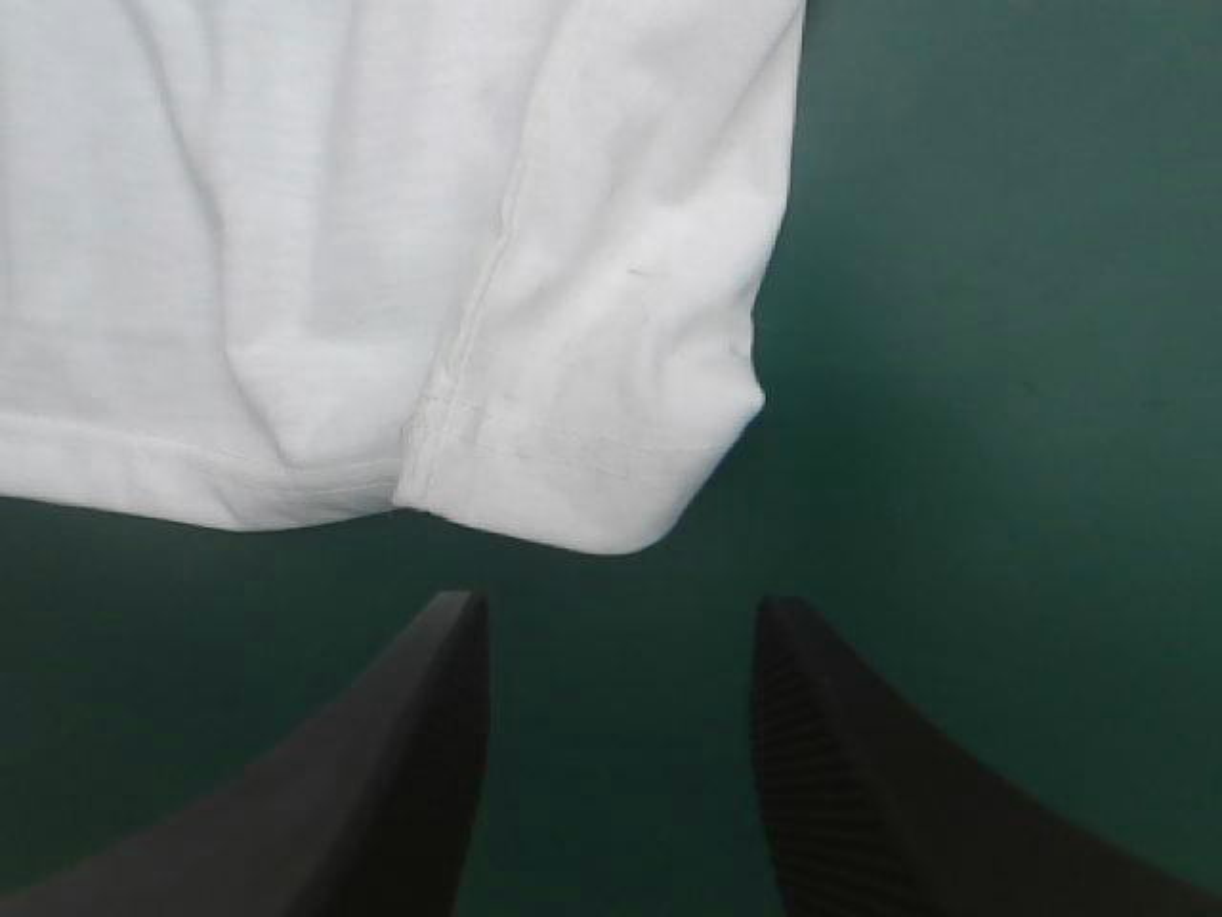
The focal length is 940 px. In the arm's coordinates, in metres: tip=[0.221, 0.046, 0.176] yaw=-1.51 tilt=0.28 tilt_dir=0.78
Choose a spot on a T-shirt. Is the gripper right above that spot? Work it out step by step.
T-shirt: pixel (346, 258)
Where the gripper would land: (687, 510)
Error right in the image ≈ -0.081 m
Error up in the image ≈ 0.052 m
Image right, in the arm's axes = (cos(yaw), sin(yaw)) = (cos(-1.51), sin(-1.51)) = (0.061, -0.998)
Image up, in the arm's axes = (-sin(yaw), cos(yaw)) = (0.998, 0.061)
Move = error right × image right + error up × image up = -0.081 × (0.061, -0.998) + 0.052 × (0.998, 0.061) = (0.047, 0.084) m
Target = tip + move = (0.221, 0.046) + (0.047, 0.084) = (0.268, 0.130) m
Length of the move = √(0.047² + 0.084²) = 0.096 m
Lined up (within 0.02 m)? 0.096 ≥ 0.02, so no
